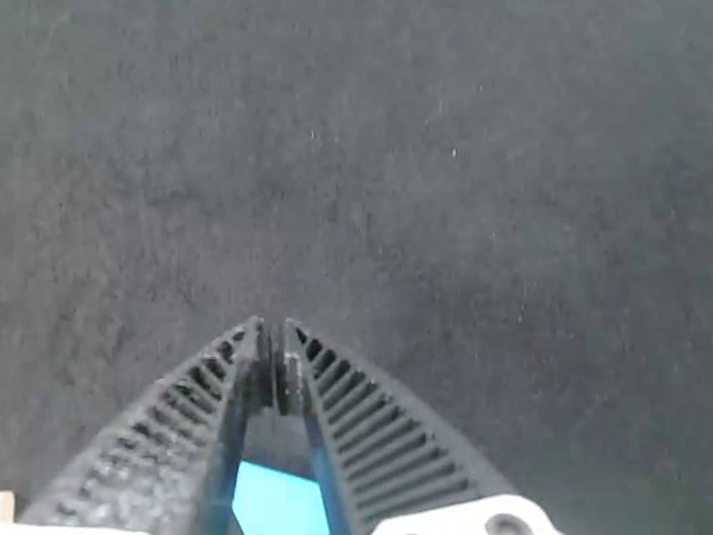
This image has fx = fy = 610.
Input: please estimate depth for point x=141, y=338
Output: 18.4 cm
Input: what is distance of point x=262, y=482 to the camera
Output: 16.4 cm
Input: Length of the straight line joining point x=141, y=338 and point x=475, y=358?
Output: 10.1 cm
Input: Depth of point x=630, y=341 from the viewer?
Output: 18.1 cm
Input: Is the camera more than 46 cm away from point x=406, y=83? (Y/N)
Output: N
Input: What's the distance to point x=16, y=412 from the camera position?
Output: 17.9 cm
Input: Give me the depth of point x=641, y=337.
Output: 18.1 cm
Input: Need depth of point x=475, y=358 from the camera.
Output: 18.0 cm
